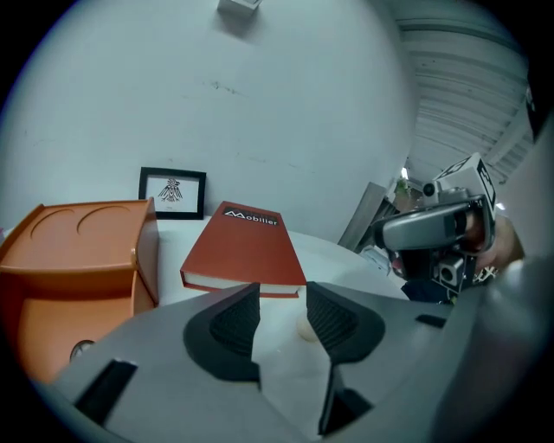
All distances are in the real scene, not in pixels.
point (x=228, y=211) → point (x=345, y=152) length ... 55.4 centimetres
z offset point (x=372, y=204) from point (x=286, y=171) ... 35.9 centimetres
point (x=350, y=147) depth value ... 50.7 centimetres
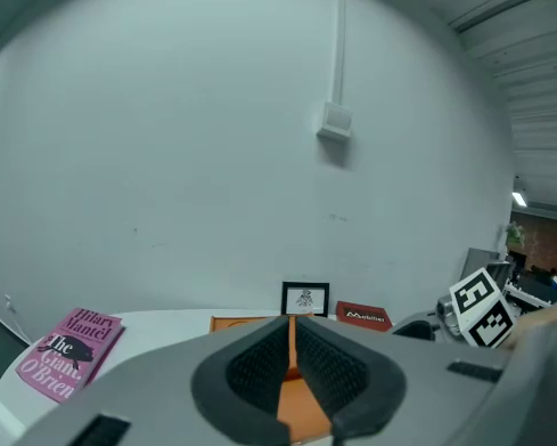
point (x=244, y=152) → point (x=381, y=293) length ... 68.4 centimetres
z offset point (x=379, y=199) from point (x=175, y=143) ... 11.7 centimetres
point (x=244, y=152) depth value ... 42.9 centimetres
